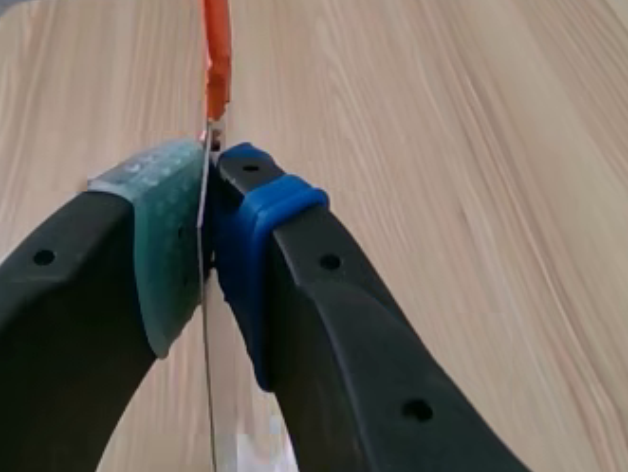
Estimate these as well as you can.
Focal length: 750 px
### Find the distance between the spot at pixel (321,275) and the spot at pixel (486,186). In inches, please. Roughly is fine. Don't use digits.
sixteen inches

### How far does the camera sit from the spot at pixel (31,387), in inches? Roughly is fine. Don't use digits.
three inches

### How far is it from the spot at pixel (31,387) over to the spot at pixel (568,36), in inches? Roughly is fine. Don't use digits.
twenty-three inches

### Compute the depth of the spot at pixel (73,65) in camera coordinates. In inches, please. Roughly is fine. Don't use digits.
twenty-three inches

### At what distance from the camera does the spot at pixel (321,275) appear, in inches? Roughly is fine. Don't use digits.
four inches

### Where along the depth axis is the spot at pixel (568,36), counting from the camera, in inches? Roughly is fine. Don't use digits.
twenty-three inches

